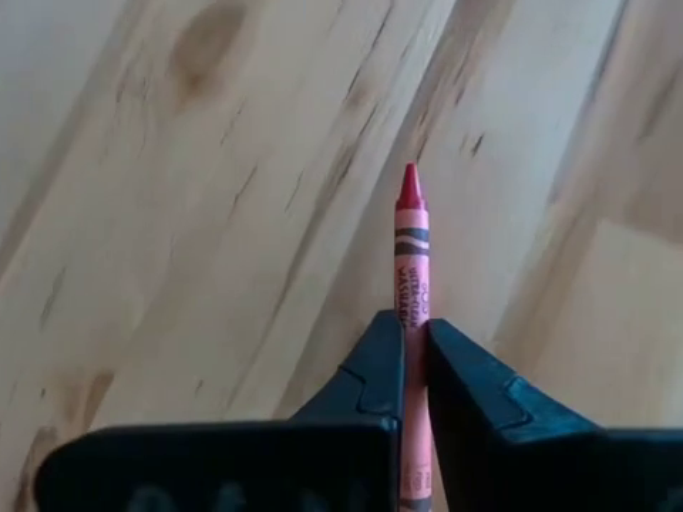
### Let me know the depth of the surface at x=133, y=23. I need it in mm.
About 148mm from the camera.

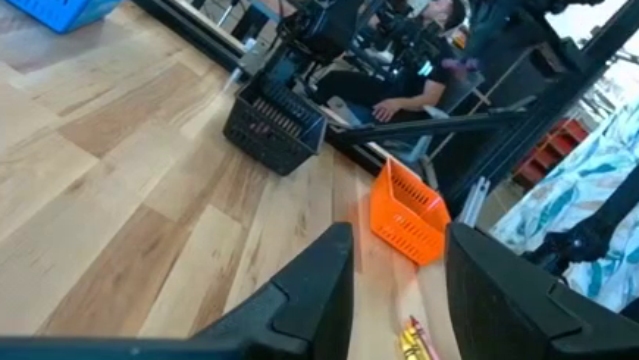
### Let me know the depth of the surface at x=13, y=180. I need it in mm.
About 319mm from the camera.

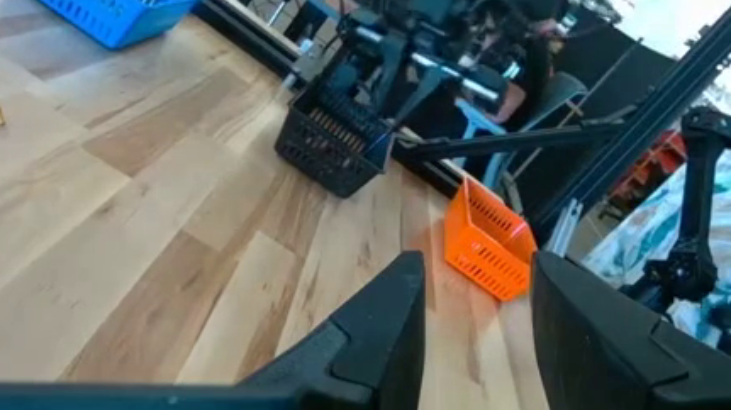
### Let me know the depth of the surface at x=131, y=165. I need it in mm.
About 403mm from the camera.

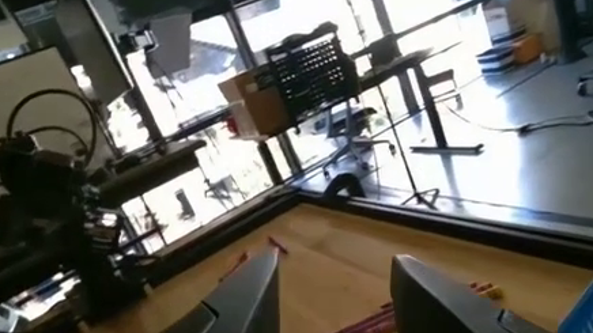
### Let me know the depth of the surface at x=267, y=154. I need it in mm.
About 3004mm from the camera.

